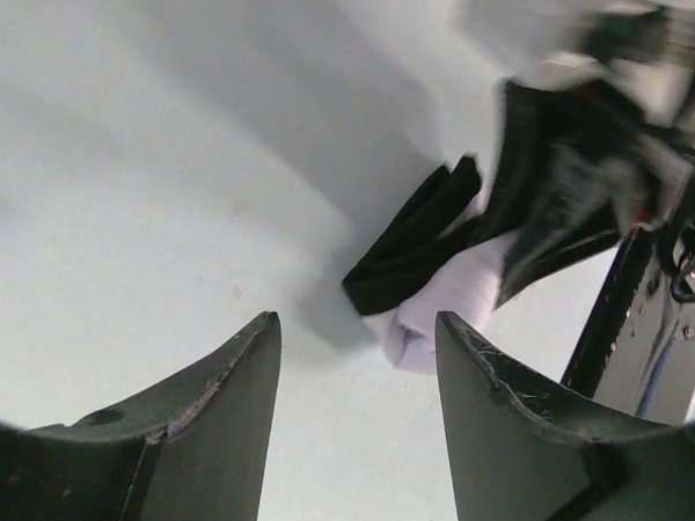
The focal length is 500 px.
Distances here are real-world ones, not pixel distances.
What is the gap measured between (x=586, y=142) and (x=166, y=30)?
7.19 inches

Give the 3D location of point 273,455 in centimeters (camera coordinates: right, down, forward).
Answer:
(-3.4, 9.2, 23.4)

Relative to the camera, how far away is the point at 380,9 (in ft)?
0.913

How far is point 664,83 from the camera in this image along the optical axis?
0.602 feet

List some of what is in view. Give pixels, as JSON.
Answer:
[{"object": "underwear", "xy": [431, 314]}]

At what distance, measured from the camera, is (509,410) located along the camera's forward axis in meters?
0.076

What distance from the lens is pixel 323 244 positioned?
0.253 meters

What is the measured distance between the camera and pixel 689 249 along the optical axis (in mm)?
417

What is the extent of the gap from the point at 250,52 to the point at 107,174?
0.291 ft

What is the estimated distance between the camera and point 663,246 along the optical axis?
0.405 meters

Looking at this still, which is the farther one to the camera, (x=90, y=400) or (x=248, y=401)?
(x=90, y=400)

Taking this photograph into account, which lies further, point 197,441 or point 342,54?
point 342,54

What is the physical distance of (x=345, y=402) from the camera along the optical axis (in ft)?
0.836

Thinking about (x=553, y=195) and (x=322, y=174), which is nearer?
(x=553, y=195)

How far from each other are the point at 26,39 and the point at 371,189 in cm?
16.2

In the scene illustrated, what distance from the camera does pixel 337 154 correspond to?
0.852ft

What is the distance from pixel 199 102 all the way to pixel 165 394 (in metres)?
0.171

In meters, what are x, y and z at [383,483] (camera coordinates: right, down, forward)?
(0.020, 0.119, 0.264)
